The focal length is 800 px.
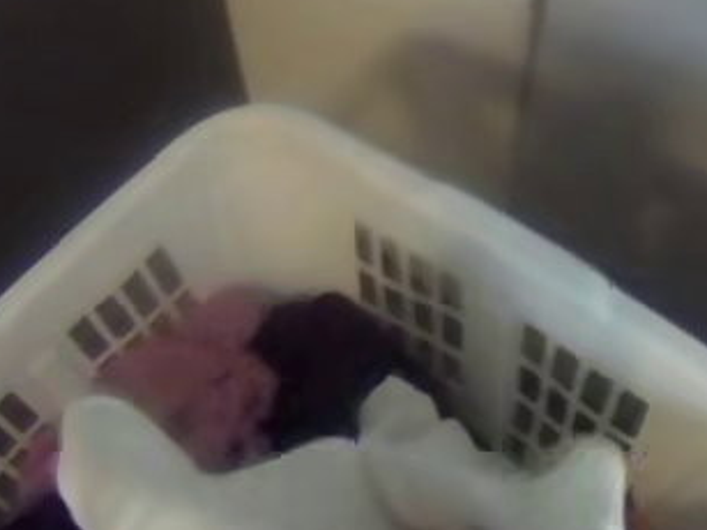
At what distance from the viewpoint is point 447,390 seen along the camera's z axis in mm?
516

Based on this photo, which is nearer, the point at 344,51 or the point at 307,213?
the point at 307,213

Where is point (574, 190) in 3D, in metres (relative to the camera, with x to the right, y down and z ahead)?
(0.226, -0.080, 0.797)

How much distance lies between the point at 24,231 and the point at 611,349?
959 mm

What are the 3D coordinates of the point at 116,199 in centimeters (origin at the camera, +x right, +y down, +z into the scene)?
(-14.2, -4.1, 45.9)

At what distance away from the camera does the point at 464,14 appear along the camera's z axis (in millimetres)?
765

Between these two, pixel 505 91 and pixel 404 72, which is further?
pixel 404 72

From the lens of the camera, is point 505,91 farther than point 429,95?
No

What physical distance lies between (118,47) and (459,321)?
0.80 m

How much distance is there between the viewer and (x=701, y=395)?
333mm

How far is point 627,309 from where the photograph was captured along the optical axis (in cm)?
35.5

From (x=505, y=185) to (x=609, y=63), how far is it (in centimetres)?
26.1

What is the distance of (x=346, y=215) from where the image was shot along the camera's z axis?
0.47 metres

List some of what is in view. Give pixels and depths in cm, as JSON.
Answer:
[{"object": "basket", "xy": [275, 187], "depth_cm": 49.0}]

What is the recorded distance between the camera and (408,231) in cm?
43.3

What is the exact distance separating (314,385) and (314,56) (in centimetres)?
67.1

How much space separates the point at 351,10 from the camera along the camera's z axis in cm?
92.3

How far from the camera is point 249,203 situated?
49.8 centimetres
